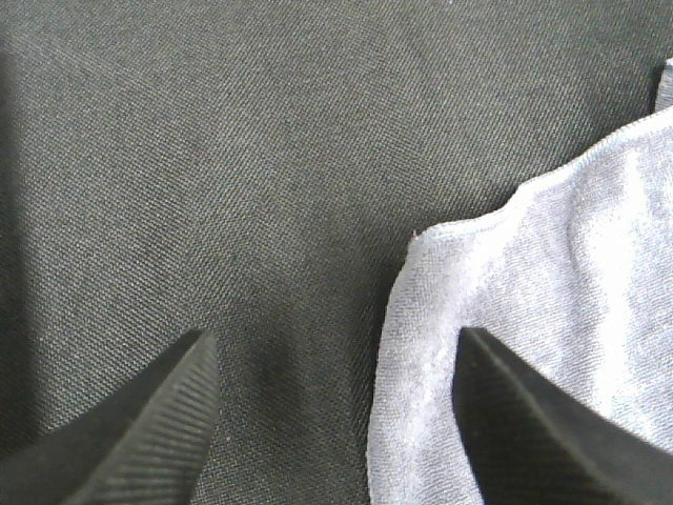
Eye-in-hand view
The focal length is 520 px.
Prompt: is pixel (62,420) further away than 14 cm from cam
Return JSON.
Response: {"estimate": true}

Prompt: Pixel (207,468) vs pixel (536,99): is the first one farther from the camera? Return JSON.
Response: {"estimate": false}

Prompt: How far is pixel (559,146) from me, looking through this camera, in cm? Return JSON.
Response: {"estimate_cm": 24.6}

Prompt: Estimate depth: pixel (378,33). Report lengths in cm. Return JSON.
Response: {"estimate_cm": 26.0}

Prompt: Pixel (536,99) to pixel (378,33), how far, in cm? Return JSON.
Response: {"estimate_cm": 8.4}

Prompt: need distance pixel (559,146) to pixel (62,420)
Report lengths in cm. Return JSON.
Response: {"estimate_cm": 24.6}

